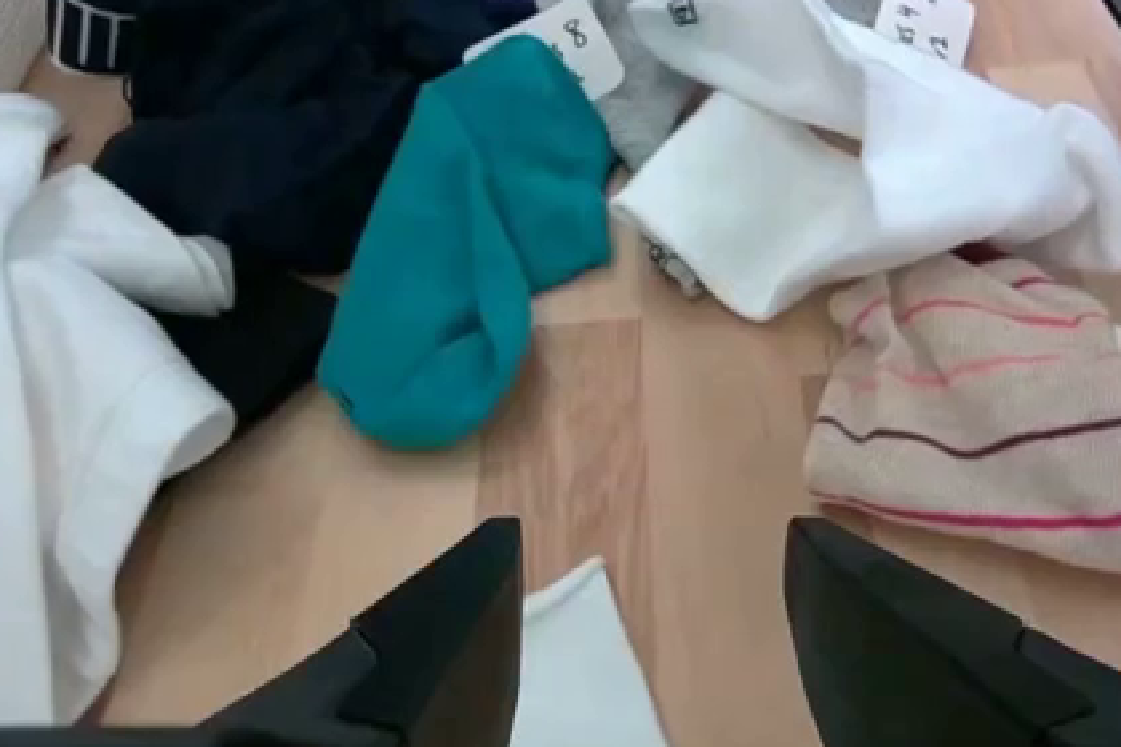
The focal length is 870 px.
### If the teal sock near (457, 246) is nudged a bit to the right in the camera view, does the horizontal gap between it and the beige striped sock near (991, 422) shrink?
yes

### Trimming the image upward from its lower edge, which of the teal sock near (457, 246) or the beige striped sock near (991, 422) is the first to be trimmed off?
the beige striped sock

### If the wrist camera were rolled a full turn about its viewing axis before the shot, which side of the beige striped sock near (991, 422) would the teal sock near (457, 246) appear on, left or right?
left

